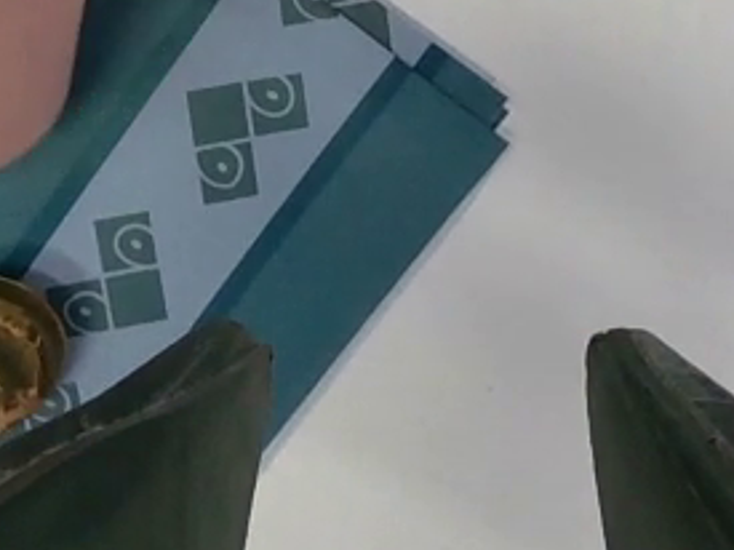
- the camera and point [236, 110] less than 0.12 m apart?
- No.
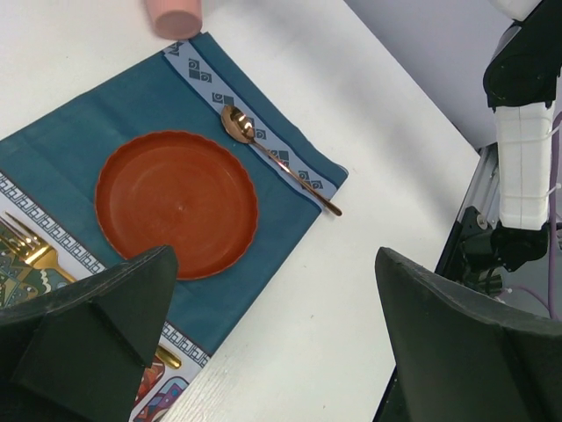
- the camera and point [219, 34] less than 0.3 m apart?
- No.
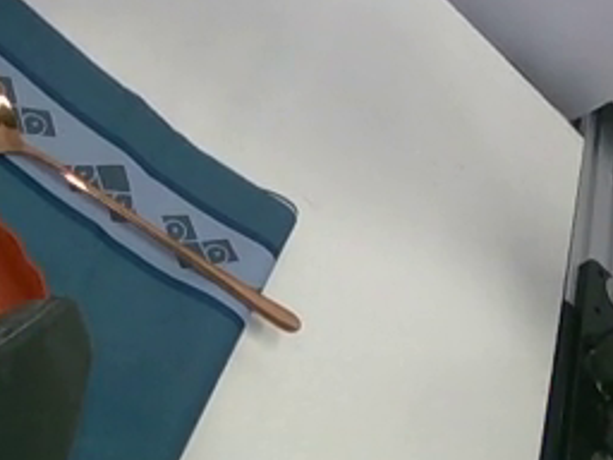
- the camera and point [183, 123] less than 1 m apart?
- Yes.
